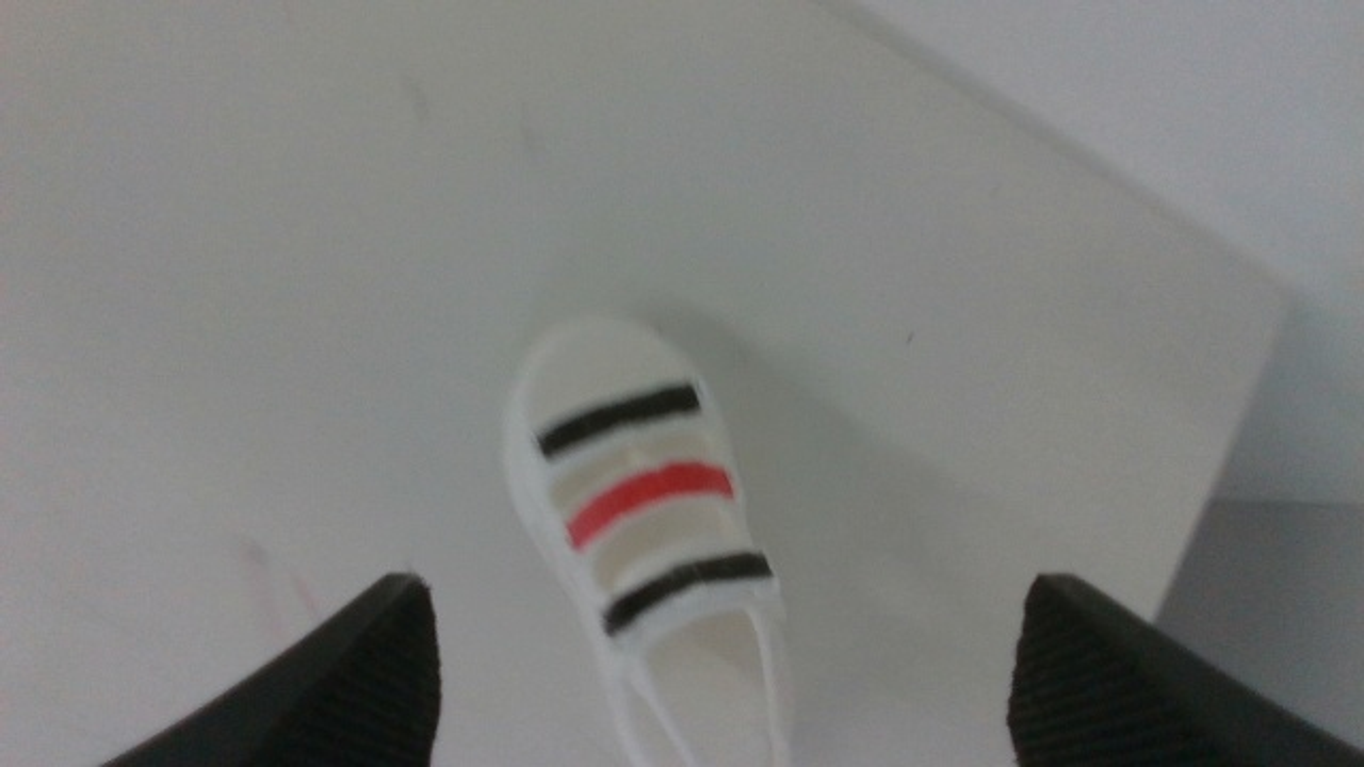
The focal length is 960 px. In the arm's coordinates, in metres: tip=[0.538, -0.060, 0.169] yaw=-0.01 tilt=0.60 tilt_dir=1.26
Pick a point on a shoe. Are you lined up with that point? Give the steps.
Shoe: pixel (644, 523)
Spot straight below the gripper: (619, 630)
Offset right in the image ≈ 0.006 m
Offset up in the image ≈ 0.024 m
Image right, in the arm's axes = (cos(yaw), sin(yaw)) = (cos(-0.01), sin(-0.01)) = (1.000, -0.010)
Image up, in the arm's axes = (-sin(yaw), cos(yaw)) = (0.010, 1.000)
Move = offset right × image right + offset up × image up = 0.006 × (1.000, -0.010) + 0.024 × (0.010, 1.000) = (0.006, 0.024) m
Goal = tip + move = (0.538, -0.060) + (0.006, 0.024) = (0.544, -0.036) m
Distance to move = √(0.006² + 0.024²) = 0.025 m
Lined up (within 0.02 m)? 0.025 ≥ 0.02, so no
